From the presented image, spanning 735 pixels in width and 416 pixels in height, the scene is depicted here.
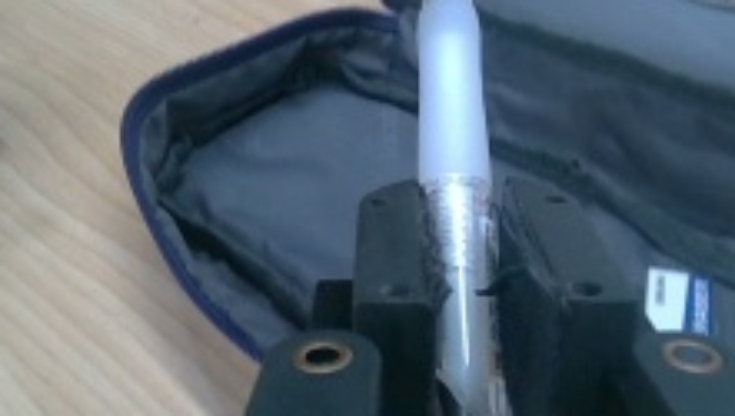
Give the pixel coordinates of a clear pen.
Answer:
[450, 114]

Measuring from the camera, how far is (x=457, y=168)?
99mm

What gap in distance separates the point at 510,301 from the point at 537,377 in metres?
0.01

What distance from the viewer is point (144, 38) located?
1.129 feet

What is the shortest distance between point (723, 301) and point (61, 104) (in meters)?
0.27

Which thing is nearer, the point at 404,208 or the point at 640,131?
the point at 404,208

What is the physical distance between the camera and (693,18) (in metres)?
0.26

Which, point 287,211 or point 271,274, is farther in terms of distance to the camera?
point 287,211

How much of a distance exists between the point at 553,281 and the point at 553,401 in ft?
0.04

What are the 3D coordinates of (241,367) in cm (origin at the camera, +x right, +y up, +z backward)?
(-3.7, -4.8, -21.8)

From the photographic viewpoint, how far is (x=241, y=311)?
194 millimetres

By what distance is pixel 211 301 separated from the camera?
18.8 cm

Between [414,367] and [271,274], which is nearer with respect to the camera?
[414,367]

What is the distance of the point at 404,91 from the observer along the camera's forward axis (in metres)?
0.28

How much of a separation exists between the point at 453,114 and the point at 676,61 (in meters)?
0.15

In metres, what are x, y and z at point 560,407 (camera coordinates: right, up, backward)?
(0.020, -0.021, -0.075)

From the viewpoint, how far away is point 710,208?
216 mm

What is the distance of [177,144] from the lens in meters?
0.26
